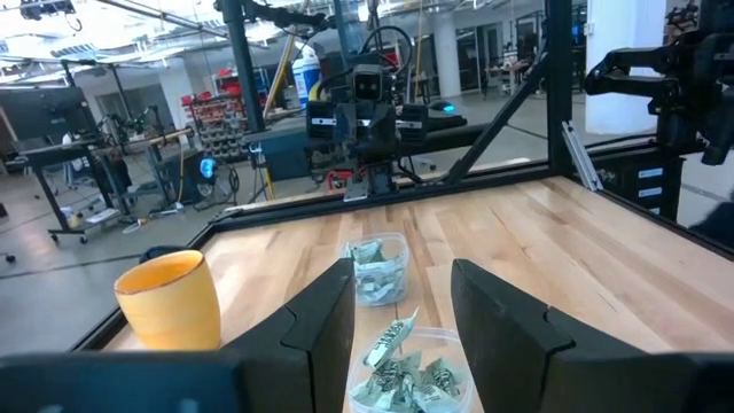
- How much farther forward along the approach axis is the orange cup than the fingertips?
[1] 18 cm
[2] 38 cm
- 1
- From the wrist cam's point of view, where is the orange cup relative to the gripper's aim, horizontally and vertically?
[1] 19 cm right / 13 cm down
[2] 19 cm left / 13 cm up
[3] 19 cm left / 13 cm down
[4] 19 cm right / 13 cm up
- 3
